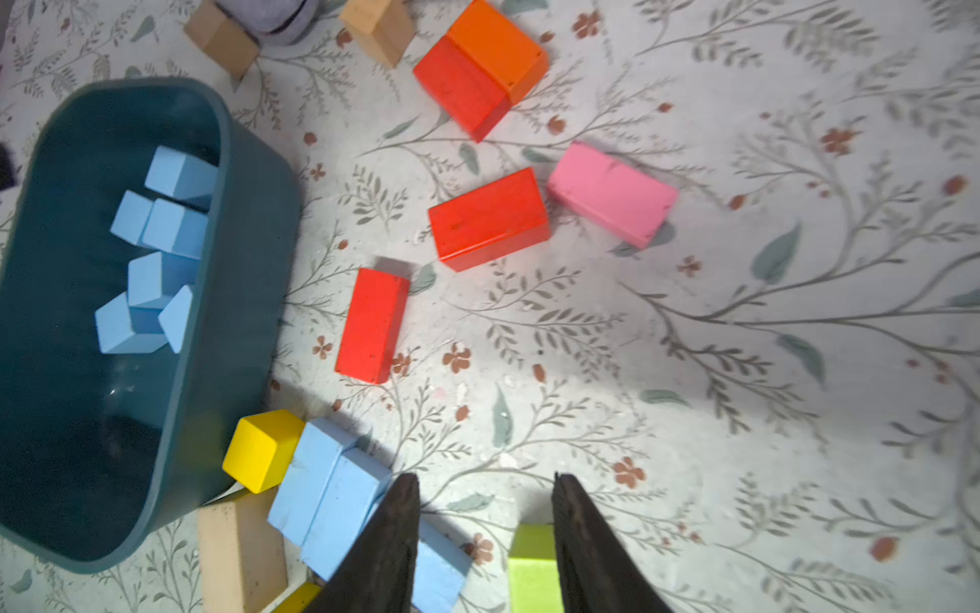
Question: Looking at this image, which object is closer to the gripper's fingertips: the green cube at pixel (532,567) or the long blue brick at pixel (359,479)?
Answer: The green cube.

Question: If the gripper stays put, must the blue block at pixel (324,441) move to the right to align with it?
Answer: Yes.

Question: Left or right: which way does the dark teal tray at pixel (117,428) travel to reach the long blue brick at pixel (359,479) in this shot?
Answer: Right.

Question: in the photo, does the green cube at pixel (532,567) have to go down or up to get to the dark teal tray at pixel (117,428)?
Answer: Up.

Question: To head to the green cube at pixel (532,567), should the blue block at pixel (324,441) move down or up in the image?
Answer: Down.

